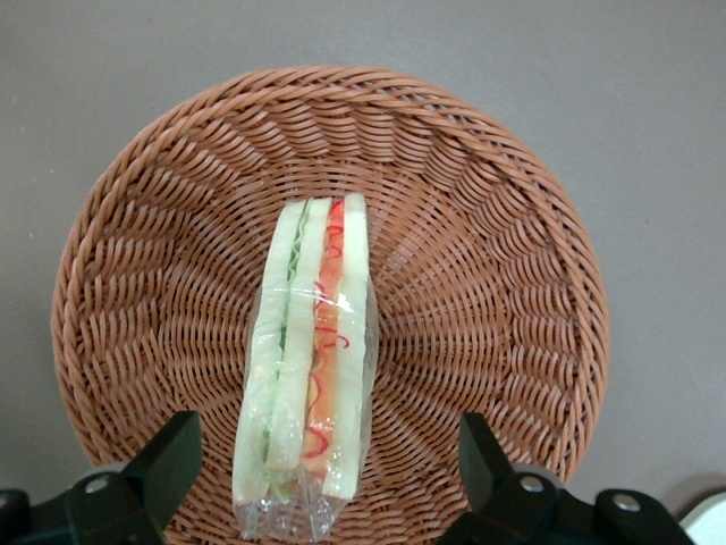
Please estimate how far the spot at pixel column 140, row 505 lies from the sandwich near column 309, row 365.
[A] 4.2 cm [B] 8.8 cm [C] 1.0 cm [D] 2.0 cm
B
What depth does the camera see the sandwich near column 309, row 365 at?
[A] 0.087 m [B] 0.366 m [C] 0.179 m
C
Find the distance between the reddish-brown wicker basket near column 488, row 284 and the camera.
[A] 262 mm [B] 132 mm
A
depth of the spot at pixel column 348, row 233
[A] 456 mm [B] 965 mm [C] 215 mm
C
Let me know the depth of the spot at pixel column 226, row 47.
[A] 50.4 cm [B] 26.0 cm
B
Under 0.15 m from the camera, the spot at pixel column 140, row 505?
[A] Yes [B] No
A
